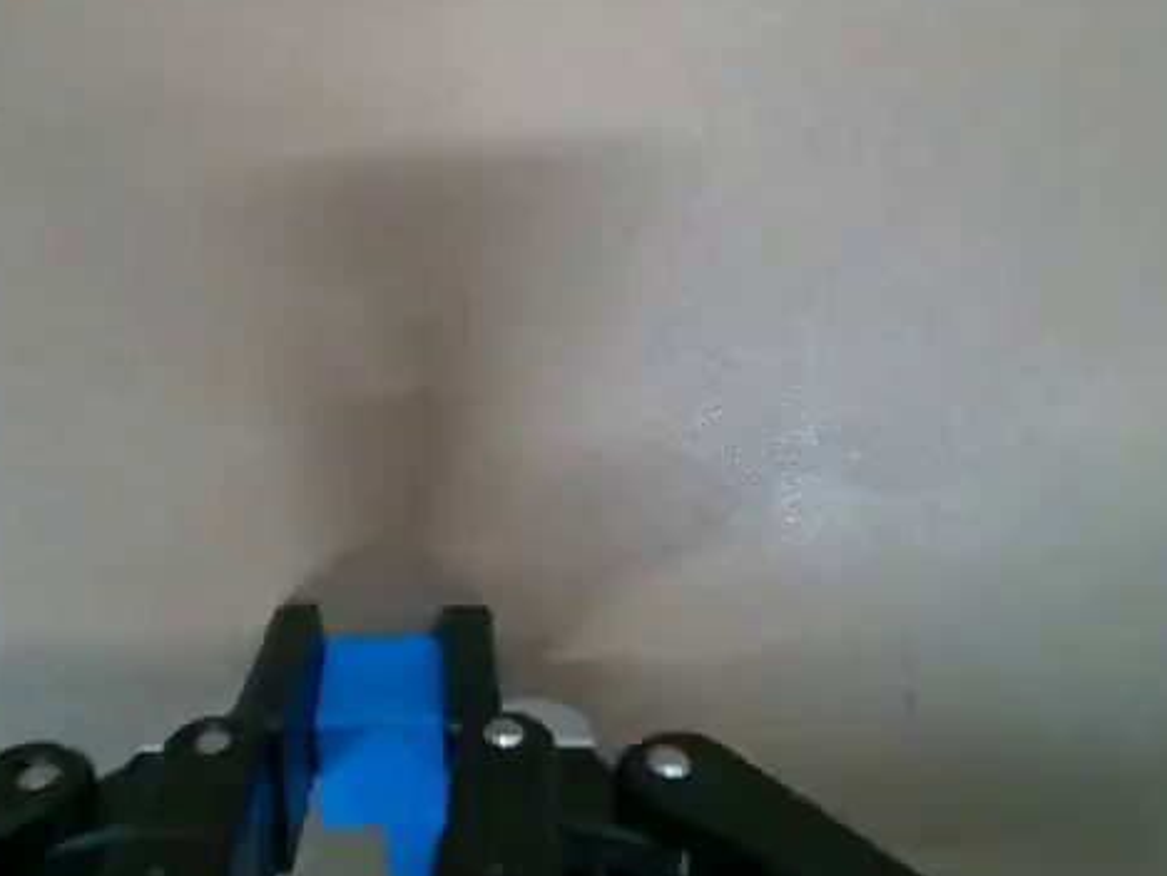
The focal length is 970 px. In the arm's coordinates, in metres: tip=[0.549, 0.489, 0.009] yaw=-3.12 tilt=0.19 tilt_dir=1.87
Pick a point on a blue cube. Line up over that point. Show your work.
Blue cube: at (376, 747)
Going straight down, the gripper lands at: (393, 647)
Error right in the image ≈ -0.002 m
Error up in the image ≈ 0.002 m
Image right, in the arm's axes = (cos(yaw), sin(yaw)) = (cos(-3.12), sin(-3.12)) = (-1.000, -0.022)
Image up, in the arm's axes = (-sin(yaw), cos(yaw)) = (0.022, -1.000)
Move = error right × image right + error up × image up = -0.002 × (-1.000, -0.022) + 0.002 × (0.022, -1.000) = (0.002, -0.002) m
Goal = tip + move = (0.549, 0.489) + (0.002, -0.002) = (0.551, 0.487) m
Distance to move = √(0.002² + (-0.002)²) = 0.003 m
Lined up to begin with (within 0.02 m)? 0.003 < 0.02, so yes
